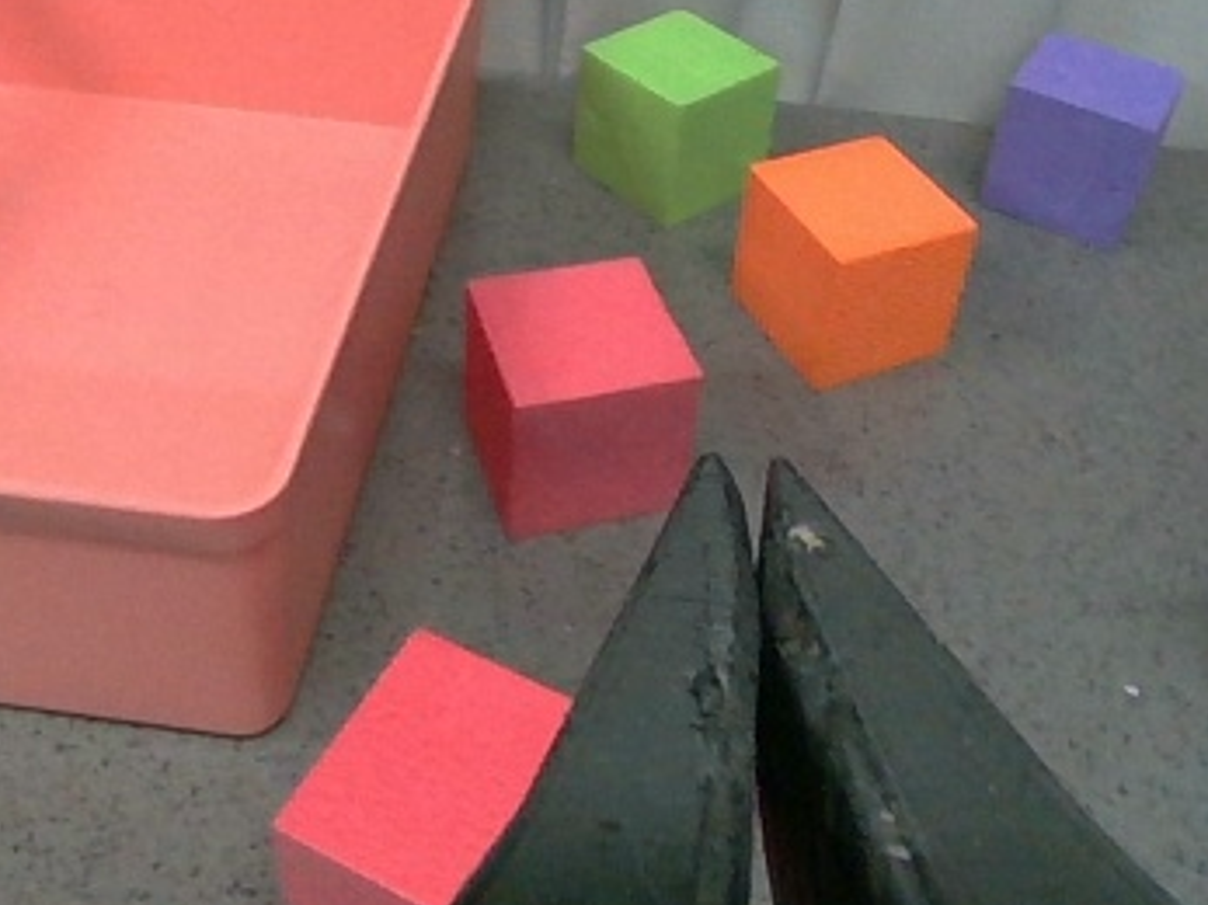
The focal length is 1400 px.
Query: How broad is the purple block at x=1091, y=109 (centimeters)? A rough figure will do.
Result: 6 cm
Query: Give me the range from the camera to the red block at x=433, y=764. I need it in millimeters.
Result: 305 mm
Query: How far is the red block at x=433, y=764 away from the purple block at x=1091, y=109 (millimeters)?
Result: 389 mm
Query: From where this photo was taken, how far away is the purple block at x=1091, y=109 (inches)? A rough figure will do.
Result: 22 in
